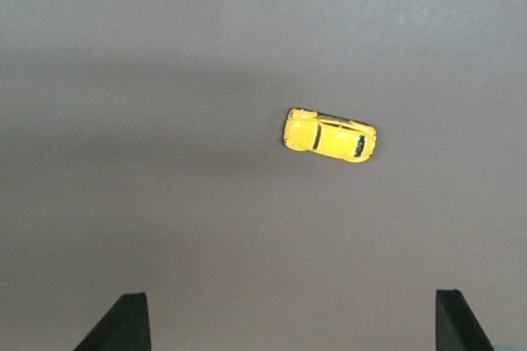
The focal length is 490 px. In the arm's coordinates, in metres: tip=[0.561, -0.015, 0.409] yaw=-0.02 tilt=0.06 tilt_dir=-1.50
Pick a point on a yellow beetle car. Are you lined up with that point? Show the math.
Yellow beetle car: pixel (311, 130)
Going straight down, the gripper lands at: (311, 106)
Offset right in the image ≈ -0.001 m
Offset up in the image ≈ -0.024 m
Image right, in the arm's axes = (cos(yaw), sin(yaw)) = (cos(-0.02), sin(-0.02)) = (1.000, -0.020)
Image up, in the arm's axes = (-sin(yaw), cos(yaw)) = (0.020, 1.000)
Move = offset right × image right + offset up × image up = -0.001 × (1.000, -0.020) + (-0.024) × (0.020, 1.000) = (-0.001, -0.024) m
Goal = tip + move = (0.561, -0.015) + (-0.001, -0.024) = (0.560, -0.039) m
Distance to move = √((-0.001)² + (-0.024)²) = 0.024 m
Lined up (within 0.02 m)? 0.024 ≥ 0.02, so no
